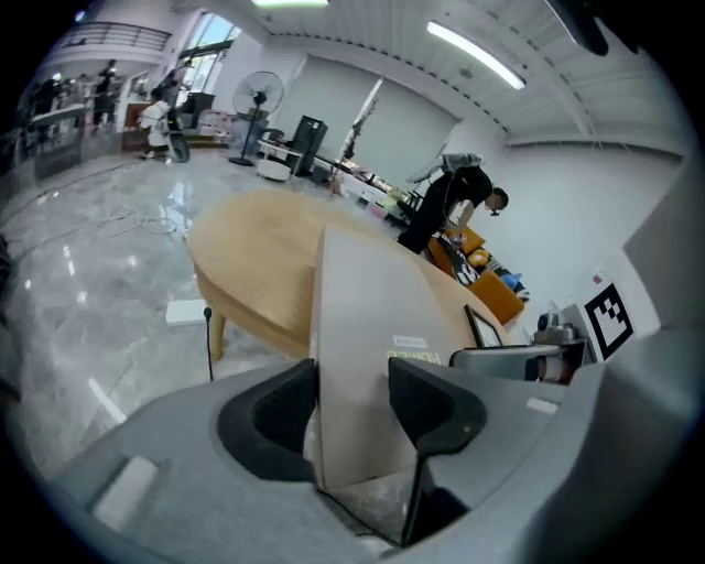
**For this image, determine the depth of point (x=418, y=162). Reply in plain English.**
Point (x=418, y=162) is at a depth of 2.91 metres.

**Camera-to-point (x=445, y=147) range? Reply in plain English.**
The range from the camera to point (x=445, y=147) is 2.55 metres.

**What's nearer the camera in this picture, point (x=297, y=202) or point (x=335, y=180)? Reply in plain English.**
Looking at point (x=297, y=202) and point (x=335, y=180), the camera sits closer to point (x=297, y=202).

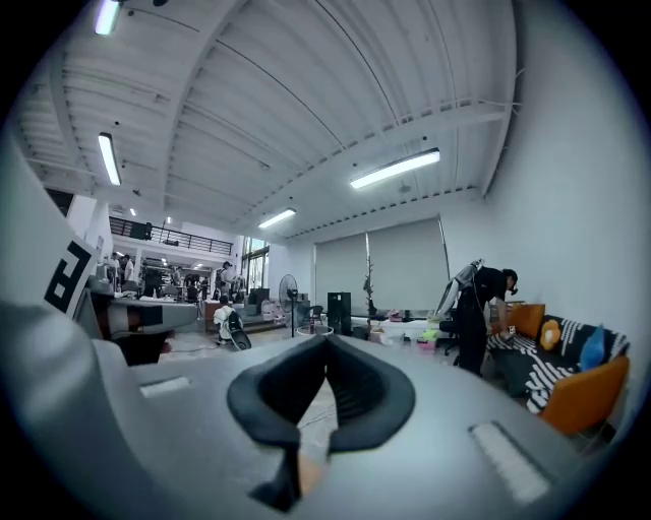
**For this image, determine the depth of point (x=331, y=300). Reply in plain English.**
Point (x=331, y=300) is at a depth of 3.37 metres.

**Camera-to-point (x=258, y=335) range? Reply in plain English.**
The range from the camera to point (x=258, y=335) is 3.31 metres.

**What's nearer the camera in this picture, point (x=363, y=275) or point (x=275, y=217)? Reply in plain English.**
Looking at point (x=363, y=275) and point (x=275, y=217), the camera sits closer to point (x=275, y=217).

